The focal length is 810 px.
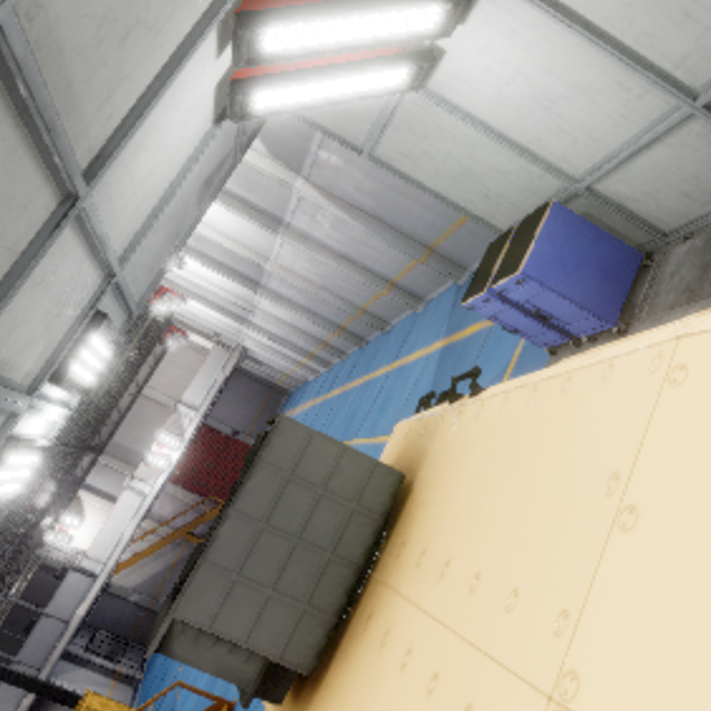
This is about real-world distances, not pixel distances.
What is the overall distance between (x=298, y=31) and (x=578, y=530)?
177 inches

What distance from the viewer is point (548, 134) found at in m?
6.67

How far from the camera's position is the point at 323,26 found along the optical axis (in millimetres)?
5235

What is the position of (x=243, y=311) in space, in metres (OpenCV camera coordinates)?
(-4.27, -2.03, 34.94)

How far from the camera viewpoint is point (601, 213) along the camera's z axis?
750 centimetres

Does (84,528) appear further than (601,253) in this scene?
Yes

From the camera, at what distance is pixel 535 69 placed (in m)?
5.88

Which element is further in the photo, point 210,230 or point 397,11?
point 210,230

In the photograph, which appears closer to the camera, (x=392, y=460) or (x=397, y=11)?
(x=392, y=460)

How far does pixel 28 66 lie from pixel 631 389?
2.38m

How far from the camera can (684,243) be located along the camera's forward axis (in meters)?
6.93

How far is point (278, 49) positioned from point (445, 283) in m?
13.8

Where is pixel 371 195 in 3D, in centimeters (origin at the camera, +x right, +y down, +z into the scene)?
(38, -321, 1598)

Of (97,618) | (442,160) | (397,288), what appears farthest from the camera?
(97,618)

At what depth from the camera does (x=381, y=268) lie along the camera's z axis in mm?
20210

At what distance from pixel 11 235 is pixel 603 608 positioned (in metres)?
3.41

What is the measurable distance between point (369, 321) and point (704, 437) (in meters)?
23.7

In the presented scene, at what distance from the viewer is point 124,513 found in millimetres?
42898

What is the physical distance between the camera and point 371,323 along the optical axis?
25.2m

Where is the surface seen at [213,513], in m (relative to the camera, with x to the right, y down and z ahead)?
(-7.67, 8.78, 52.57)

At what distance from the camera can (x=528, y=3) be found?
16.8ft

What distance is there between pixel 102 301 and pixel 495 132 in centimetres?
348

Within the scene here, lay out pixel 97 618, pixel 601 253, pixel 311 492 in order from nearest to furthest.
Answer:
pixel 311 492, pixel 601 253, pixel 97 618
